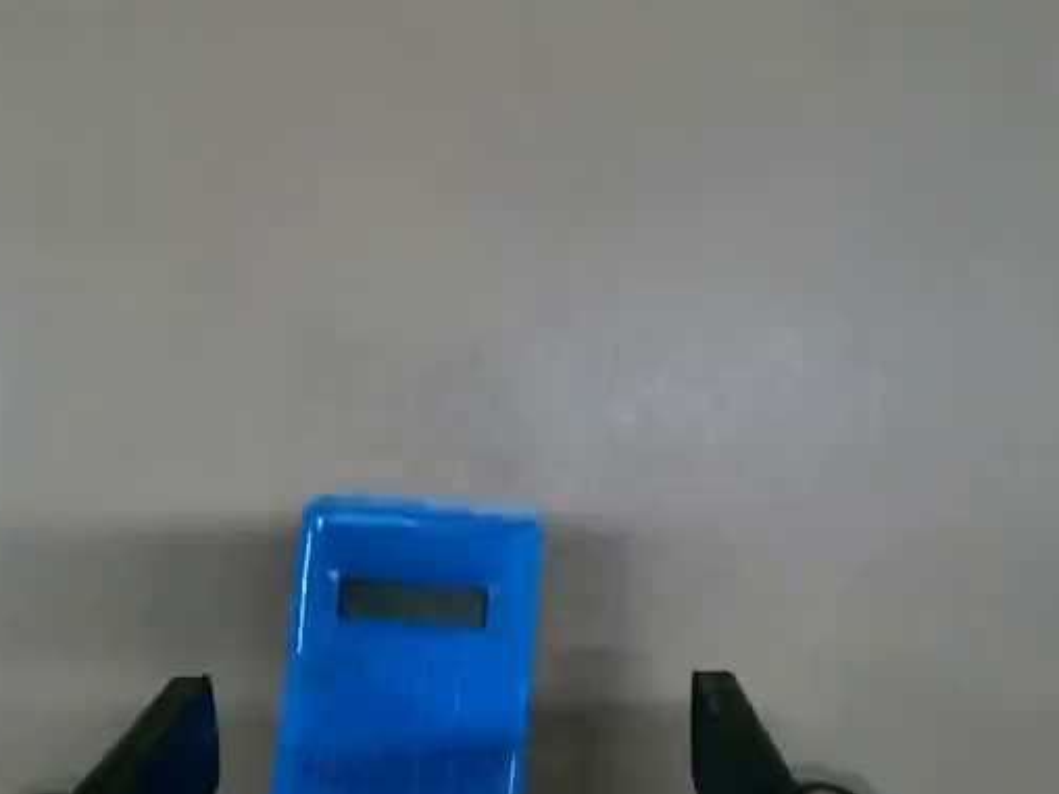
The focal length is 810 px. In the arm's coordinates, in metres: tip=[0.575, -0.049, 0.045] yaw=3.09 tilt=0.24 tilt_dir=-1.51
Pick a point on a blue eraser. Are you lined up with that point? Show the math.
Blue eraser: at (409, 676)
Spot straight below the gripper: (462, 675)
Gap right in the picture ≈ -0.010 m
Gap up in the picture ≈ -0.001 m
Picture right, in the arm's axes = (cos(yaw), sin(yaw)) = (cos(3.09), sin(3.09)) = (-0.999, 0.052)
Picture up, in the arm's axes = (-sin(yaw), cos(yaw)) = (-0.052, -0.999)
Move = gap right * picture right + gap up * picture up = -0.010 * (-0.999, 0.052) + (-0.001) * (-0.052, -0.999) = (0.010, 0.000) m
Target = tip + move = (0.575, -0.049) + (0.010, 0.000) = (0.585, -0.049) m
Distance to move = sqrt(0.010^2 + 0.000^2) = 0.010 m
Lined up (within 0.02 m)? 0.010 < 0.02, so yes
